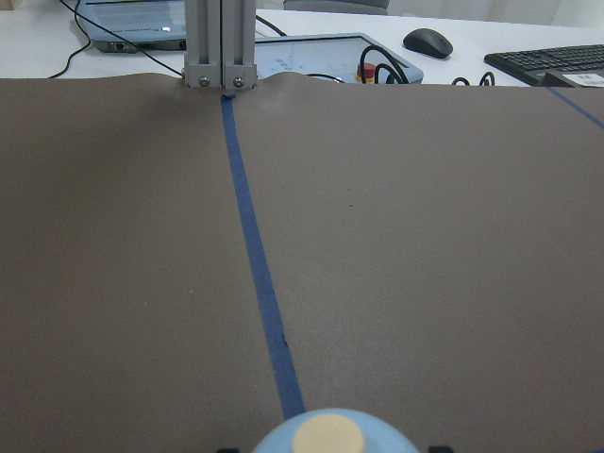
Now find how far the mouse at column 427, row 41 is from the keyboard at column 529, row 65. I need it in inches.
around 8.1 inches
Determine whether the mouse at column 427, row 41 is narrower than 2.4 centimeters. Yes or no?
no
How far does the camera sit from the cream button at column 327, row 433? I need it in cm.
around 14.9 centimeters
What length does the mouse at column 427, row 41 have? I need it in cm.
around 9.7 centimeters
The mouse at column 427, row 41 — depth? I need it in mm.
around 880 millimeters
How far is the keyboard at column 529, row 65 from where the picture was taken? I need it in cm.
around 86.0 centimeters
